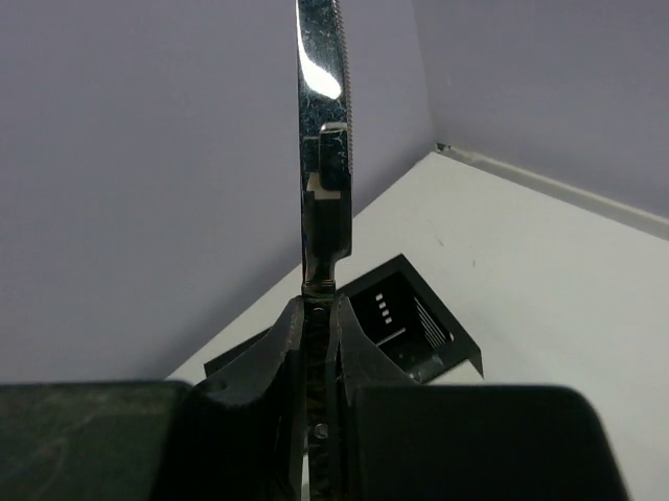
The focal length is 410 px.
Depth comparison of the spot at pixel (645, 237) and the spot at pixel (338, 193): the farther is the spot at pixel (645, 237).
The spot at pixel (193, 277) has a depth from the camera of 497 millimetres.
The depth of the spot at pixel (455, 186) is 565 millimetres.
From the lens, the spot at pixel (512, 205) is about 517 millimetres away.
